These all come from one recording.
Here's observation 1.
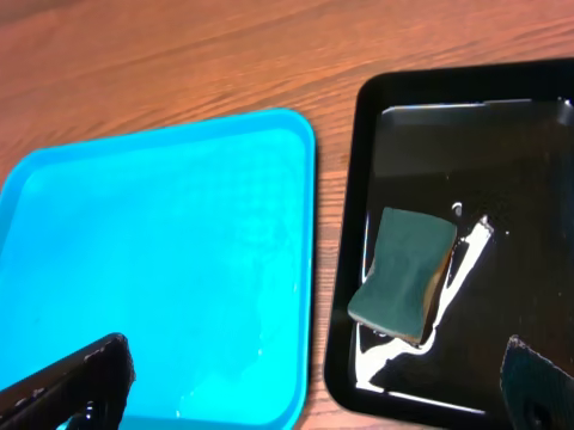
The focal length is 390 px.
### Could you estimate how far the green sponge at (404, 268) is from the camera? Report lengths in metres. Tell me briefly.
Maybe 0.275 meters.

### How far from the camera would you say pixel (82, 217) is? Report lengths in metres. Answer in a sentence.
Its depth is about 0.461 meters.

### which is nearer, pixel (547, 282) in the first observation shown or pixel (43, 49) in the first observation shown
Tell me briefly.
pixel (547, 282) in the first observation shown

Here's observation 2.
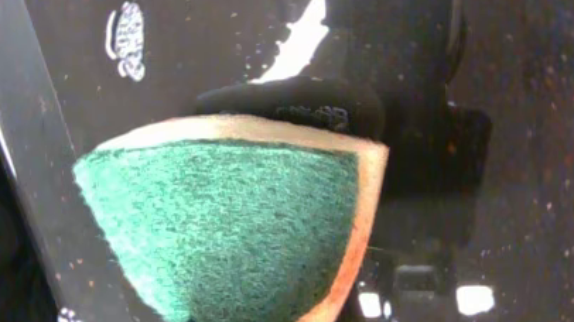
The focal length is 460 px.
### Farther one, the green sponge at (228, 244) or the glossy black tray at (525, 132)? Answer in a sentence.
I think the glossy black tray.

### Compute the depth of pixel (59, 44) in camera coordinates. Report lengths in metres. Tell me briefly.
About 0.122 meters.

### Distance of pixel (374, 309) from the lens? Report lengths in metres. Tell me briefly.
0.129 meters.

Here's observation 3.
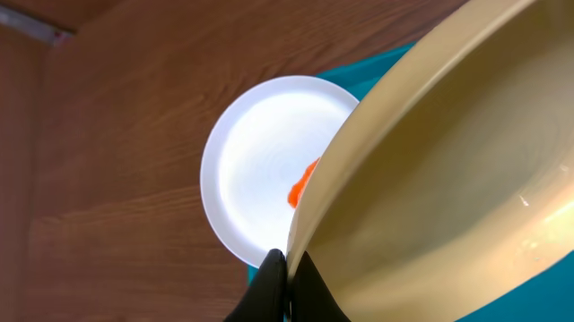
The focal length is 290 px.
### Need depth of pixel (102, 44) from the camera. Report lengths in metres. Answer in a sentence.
It's roughly 0.535 meters from the lens.

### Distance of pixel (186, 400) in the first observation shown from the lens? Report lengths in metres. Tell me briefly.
0.337 meters, roughly.

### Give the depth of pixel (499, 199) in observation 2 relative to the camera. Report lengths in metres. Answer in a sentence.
The camera is 0.115 meters from pixel (499, 199) in observation 2.

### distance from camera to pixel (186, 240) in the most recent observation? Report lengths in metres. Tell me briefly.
Around 0.362 meters.

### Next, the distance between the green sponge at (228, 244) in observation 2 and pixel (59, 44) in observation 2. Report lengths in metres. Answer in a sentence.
I'd say 0.084 meters.

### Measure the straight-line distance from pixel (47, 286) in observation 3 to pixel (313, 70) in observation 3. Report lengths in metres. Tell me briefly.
Roughly 0.573 meters in a straight line.

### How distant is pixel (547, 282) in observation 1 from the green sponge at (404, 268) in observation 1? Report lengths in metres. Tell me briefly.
About 0.104 meters.

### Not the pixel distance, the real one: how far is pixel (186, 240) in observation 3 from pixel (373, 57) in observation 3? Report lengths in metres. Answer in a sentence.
It's about 0.299 meters.

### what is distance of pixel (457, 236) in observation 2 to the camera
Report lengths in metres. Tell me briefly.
Close to 0.119 meters.

